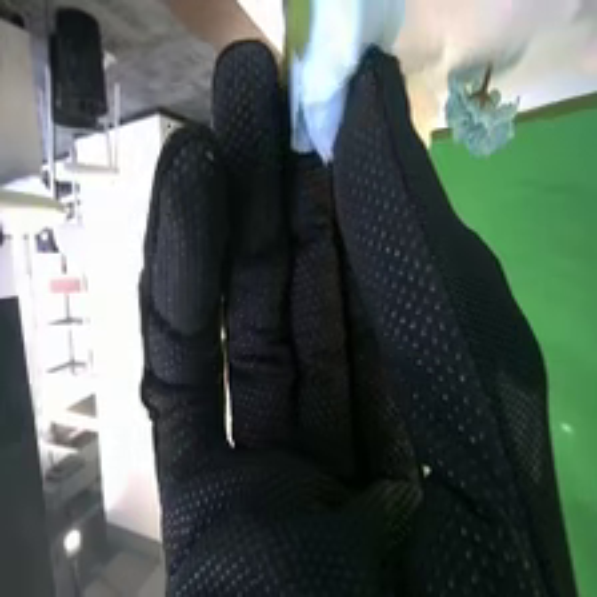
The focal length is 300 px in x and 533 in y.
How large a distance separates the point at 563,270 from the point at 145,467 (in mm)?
3272

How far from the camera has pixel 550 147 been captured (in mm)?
1043

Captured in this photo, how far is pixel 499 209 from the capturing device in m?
1.097

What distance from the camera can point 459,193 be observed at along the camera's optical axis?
44.34 inches

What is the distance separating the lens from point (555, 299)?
1067 millimetres

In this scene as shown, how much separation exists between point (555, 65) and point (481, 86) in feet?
0.190

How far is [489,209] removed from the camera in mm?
1106

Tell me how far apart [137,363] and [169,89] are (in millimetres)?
1479

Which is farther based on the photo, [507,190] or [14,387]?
[507,190]

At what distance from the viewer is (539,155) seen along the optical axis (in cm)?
105.4

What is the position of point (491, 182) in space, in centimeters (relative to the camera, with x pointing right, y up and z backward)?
(70.0, 23.6, -109.9)

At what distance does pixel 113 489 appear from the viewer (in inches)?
123.22

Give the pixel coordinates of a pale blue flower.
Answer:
[337, 59]

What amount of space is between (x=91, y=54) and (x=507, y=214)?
2.319 metres

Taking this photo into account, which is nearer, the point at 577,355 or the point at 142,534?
the point at 577,355

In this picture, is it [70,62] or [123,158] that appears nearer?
[70,62]

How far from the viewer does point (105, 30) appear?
1.963 metres

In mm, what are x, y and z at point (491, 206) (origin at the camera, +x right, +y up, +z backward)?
(702, 186, -1103)
